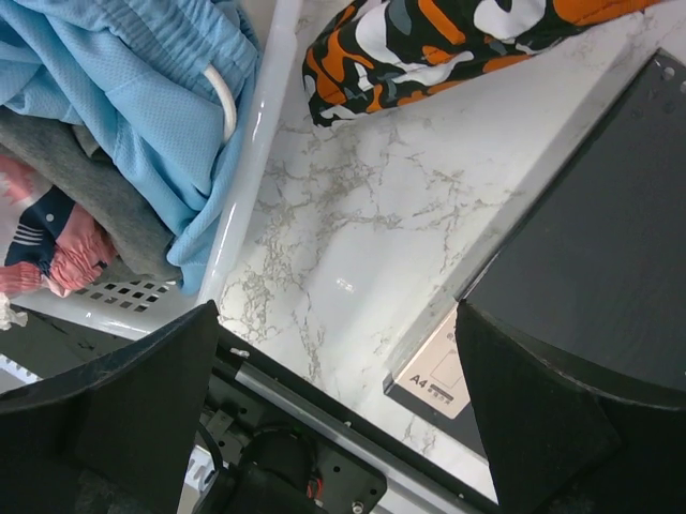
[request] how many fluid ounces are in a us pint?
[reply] there are 16 us fluid ounces in a us pint.
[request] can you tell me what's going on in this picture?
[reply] a gripper is over a marble-look table holding a white basket of clothes, a camo-patterned piece of fabric and a dark flat board, with some black robot hardware at the bottom.
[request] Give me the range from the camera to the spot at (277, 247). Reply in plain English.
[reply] From the viewpoint of this photo, the spot at (277, 247) is 14.1 inches away.
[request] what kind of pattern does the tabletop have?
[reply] white with grey marble veining
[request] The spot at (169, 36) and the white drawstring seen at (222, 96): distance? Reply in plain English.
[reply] distance from the spot at (169, 36) to the white drawstring seen at (222, 96) is roughly 1.4 inches
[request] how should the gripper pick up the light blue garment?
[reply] pinch a raised fold of the fabric and lift it slowly so it doesn't drag other clothes out with it.
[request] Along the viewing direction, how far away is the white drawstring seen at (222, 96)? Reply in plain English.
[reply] The distance between the lens and the white drawstring seen at (222, 96) is 8.3 inches.
